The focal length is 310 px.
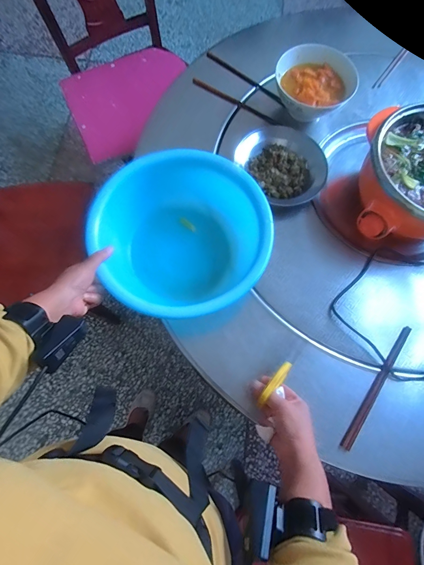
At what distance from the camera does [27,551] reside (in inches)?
5.48

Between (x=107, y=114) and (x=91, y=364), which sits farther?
(x=91, y=364)

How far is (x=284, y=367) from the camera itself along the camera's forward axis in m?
0.467

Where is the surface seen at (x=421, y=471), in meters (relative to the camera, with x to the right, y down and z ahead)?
(0.346, 0.311, 0.504)

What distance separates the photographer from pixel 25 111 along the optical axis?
5.064 feet

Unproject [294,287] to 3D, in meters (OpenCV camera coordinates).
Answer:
(0.159, 0.010, 0.590)

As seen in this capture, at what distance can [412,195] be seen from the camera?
1.821 feet

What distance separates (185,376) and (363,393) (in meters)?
0.806

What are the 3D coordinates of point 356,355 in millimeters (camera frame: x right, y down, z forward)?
(259, 132, 550)

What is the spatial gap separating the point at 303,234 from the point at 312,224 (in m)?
0.036

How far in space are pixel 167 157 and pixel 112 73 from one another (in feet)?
2.601

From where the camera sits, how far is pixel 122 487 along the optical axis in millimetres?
263

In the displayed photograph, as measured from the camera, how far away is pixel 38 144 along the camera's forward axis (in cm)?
151.3

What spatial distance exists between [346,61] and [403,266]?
18.07 inches

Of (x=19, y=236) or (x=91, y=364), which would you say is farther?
(x=91, y=364)

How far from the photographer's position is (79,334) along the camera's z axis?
39.3cm

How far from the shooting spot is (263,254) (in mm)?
495

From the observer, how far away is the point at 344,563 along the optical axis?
11.76 inches

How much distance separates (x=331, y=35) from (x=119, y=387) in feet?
4.336

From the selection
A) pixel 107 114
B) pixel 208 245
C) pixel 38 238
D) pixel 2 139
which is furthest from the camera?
pixel 2 139

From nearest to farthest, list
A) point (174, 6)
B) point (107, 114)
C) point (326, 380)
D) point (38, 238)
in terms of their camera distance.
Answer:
point (326, 380) → point (38, 238) → point (107, 114) → point (174, 6)

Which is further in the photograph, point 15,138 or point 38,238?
point 15,138

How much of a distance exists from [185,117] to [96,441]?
2.175 ft
